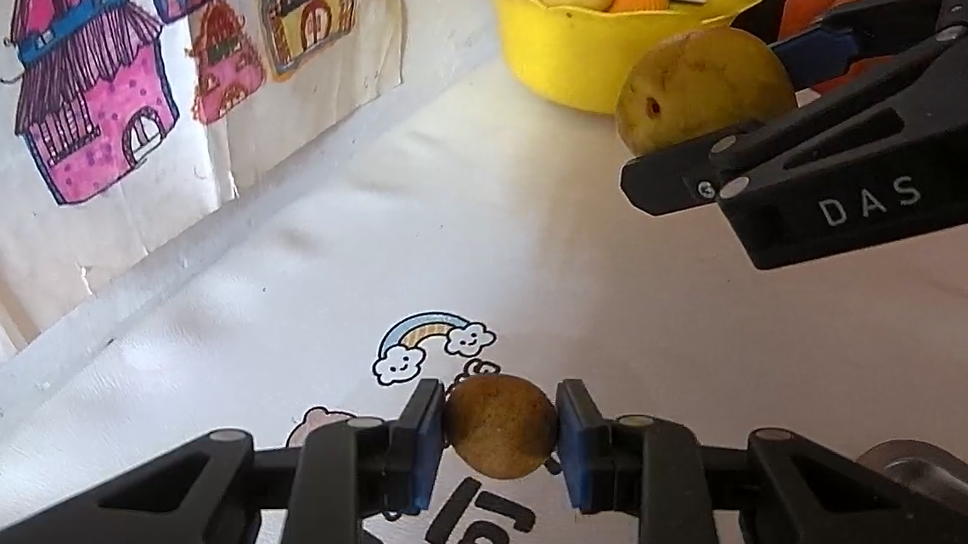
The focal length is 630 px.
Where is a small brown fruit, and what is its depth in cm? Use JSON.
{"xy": [500, 434], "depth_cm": 14.2}
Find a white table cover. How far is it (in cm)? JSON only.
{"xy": [663, 266], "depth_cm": 33.5}
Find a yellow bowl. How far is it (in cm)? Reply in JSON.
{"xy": [578, 46], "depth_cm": 40.9}
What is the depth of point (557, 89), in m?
0.45
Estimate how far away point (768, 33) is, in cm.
72.1
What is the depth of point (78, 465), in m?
0.21
